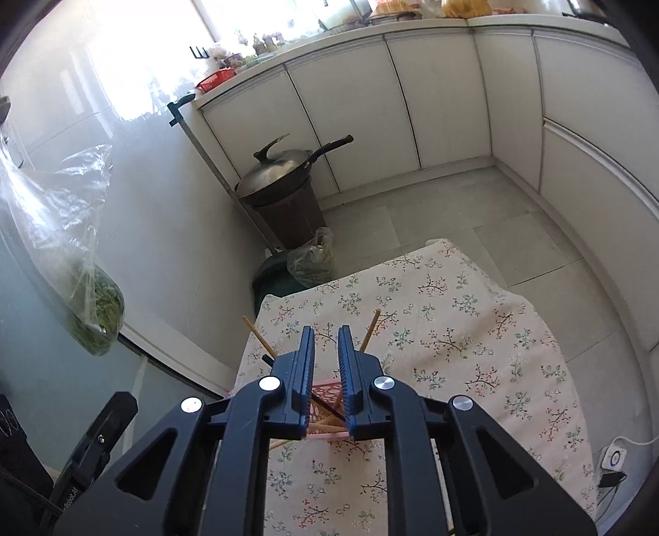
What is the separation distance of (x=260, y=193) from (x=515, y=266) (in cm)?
89.6

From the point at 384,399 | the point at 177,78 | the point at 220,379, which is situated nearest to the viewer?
the point at 384,399

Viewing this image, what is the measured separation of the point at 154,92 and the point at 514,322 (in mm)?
1181

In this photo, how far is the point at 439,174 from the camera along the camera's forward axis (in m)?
1.104

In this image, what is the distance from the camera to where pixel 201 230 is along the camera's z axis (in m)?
0.757

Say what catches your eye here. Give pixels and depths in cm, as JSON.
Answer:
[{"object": "pink basket", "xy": [328, 398], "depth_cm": 32.2}]

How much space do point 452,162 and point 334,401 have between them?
118.4 cm

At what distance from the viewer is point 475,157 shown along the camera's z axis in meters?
1.010

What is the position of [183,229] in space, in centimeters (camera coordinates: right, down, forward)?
(-42.8, -13.0, 67.1)

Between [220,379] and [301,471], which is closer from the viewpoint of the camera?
[301,471]

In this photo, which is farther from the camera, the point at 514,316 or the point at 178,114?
the point at 178,114

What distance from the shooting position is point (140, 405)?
29.5 centimetres

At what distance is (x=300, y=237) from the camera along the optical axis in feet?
3.326

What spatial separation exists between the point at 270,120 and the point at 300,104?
0.141 meters

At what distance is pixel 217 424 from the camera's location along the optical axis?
0.213ft

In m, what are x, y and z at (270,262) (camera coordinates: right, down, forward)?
(-0.219, -0.039, 0.995)

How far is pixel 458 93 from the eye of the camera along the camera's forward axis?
0.779m

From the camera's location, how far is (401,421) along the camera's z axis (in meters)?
0.061
